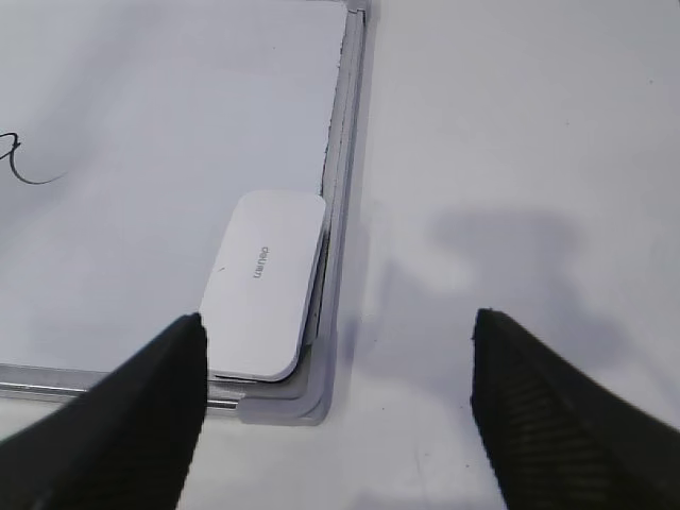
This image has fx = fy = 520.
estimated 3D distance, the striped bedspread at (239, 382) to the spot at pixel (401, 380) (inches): Not in the image
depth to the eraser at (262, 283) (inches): 12
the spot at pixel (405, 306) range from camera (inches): 14
